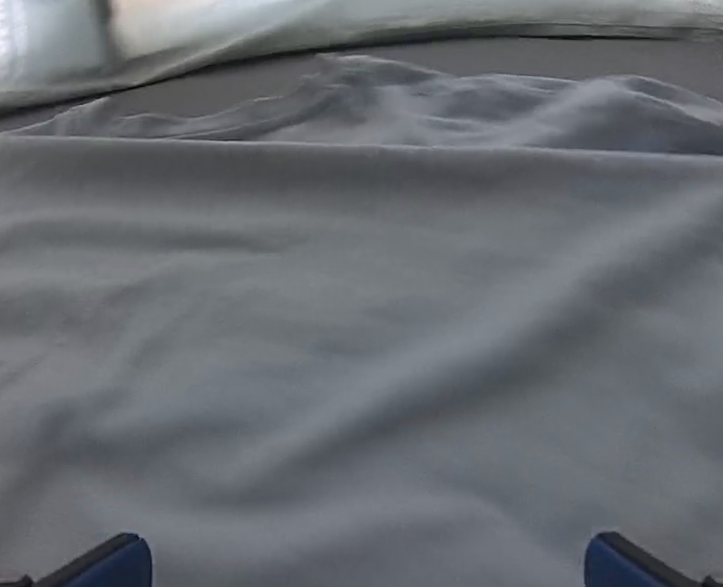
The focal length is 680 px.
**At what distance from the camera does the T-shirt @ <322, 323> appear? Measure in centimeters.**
Around 25.6 centimeters.

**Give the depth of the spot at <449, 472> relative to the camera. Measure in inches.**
Around 8.0 inches.

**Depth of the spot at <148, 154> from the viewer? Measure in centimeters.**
Around 35.4 centimeters.

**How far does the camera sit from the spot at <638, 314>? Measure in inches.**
Around 9.7 inches.

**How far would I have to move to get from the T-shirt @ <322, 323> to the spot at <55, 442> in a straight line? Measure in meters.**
Around 0.108 meters.

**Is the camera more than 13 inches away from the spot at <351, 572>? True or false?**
False.

